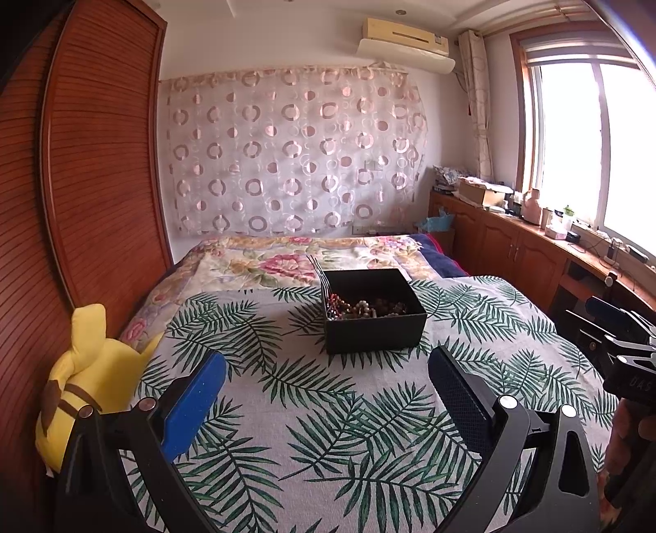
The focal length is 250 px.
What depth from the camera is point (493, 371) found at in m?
0.267

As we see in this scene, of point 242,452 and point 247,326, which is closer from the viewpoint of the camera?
point 242,452

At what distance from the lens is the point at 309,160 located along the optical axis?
1930 mm

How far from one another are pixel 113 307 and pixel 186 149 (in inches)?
63.44

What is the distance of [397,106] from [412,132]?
0.877 feet

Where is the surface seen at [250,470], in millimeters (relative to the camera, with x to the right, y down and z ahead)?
(-70, 175, 174)

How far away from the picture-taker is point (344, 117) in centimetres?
178.0

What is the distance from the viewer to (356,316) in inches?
14.48

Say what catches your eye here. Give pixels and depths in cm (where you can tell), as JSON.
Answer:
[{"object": "wooden cabinet", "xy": [525, 251], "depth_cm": 115.7}, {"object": "leaf-print bedspread", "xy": [320, 410], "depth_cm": 24.1}, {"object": "yellow plush toy", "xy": [85, 380]}, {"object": "black open box", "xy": [375, 327], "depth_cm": 29.7}, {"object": "wooden wardrobe", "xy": [82, 184]}, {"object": "floral quilt", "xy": [295, 262], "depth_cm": 126.8}]

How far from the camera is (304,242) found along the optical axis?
1.475 m

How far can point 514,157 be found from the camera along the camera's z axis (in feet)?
4.719

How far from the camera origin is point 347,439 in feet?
0.688

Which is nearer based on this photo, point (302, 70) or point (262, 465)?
point (262, 465)

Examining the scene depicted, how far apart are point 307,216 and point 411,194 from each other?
96.8 cm

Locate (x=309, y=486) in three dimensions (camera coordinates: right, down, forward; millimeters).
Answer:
(-15, 181, 164)

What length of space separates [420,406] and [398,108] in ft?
7.503

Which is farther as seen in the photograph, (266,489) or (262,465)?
(262,465)

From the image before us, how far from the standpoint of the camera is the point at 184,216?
1.957 metres
